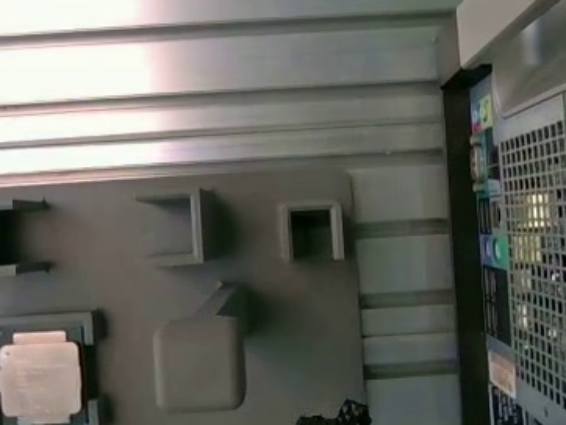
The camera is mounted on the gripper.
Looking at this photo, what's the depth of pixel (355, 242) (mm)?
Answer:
351
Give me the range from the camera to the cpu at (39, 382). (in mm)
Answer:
330
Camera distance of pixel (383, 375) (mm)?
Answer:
351
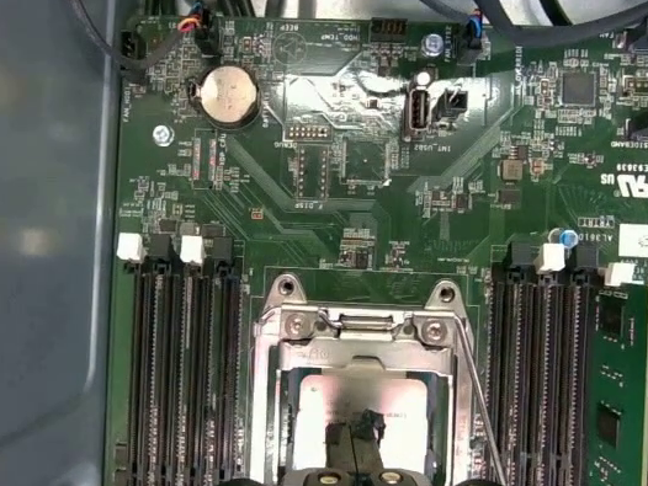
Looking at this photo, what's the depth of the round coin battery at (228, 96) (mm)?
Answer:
169
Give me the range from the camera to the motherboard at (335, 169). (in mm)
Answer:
174
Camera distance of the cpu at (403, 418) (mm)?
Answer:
164
